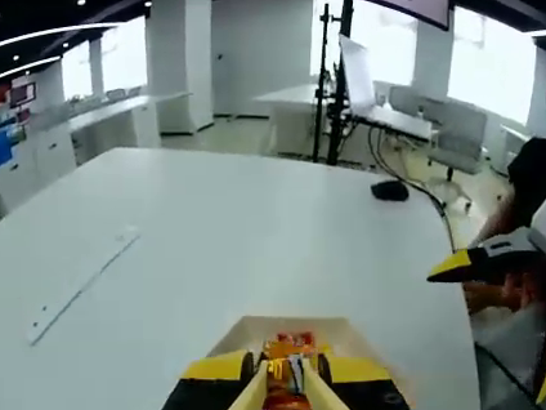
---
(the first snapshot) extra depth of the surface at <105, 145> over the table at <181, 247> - 230.6 cm
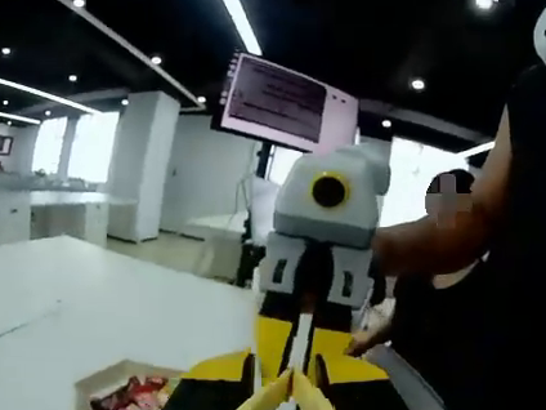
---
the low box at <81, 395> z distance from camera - 23.6 cm
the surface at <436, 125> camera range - 364.9 cm
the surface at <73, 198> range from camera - 270.5 cm
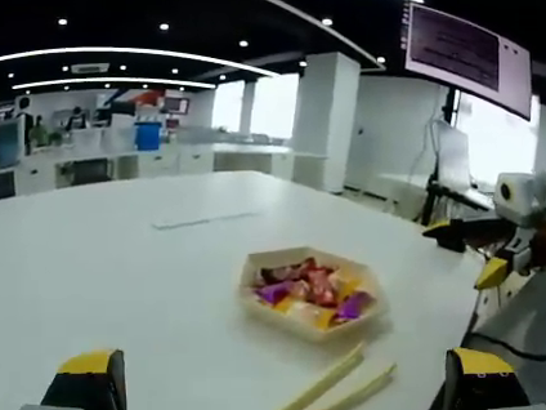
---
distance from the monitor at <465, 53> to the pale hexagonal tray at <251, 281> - 107.8 cm
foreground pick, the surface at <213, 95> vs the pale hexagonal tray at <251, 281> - The pale hexagonal tray at <251, 281>
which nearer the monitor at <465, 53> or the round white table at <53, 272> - The round white table
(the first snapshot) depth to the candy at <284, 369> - 9.9 cm
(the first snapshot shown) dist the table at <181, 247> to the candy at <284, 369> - 37.7 cm
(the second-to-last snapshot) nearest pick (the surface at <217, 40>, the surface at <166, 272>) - The surface at <166, 272>
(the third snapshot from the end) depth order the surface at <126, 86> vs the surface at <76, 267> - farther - The surface at <126, 86>
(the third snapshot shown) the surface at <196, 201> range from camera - 80.1 cm
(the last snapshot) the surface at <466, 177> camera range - 96.9 cm
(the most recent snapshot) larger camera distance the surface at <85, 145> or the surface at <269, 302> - The surface at <85, 145>
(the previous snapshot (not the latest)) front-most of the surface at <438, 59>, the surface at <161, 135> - The surface at <438, 59>
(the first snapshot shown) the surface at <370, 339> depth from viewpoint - 28.1 cm
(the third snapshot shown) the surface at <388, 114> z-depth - 455.5 cm
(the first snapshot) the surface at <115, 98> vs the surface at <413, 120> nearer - The surface at <413, 120>
